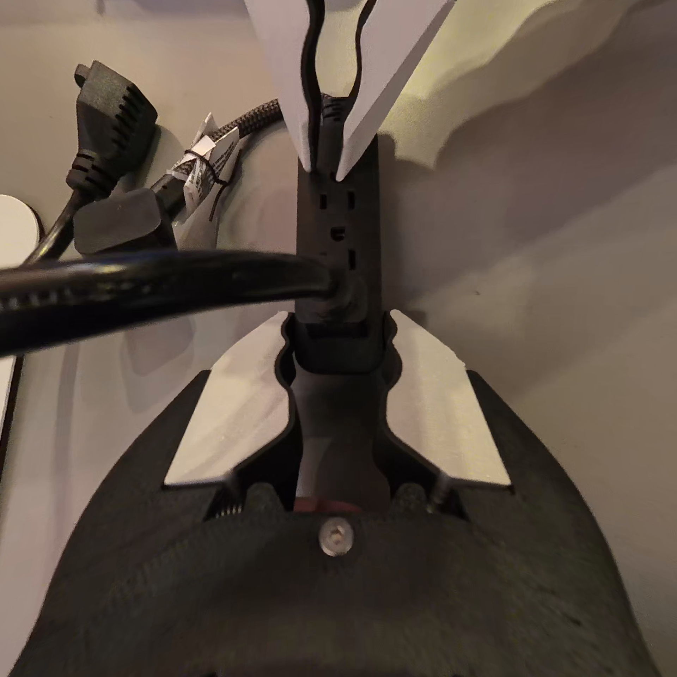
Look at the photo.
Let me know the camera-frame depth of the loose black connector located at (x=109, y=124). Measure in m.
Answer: 0.143 m.
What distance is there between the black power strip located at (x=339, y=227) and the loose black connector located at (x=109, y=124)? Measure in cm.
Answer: 13.0 cm.
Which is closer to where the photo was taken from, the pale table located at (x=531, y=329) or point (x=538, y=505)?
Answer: Point (x=538, y=505).
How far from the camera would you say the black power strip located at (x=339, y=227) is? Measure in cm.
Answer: 12.9 cm.
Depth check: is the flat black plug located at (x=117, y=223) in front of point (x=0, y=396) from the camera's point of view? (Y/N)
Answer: Y.
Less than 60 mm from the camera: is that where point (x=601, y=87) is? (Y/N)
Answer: N.
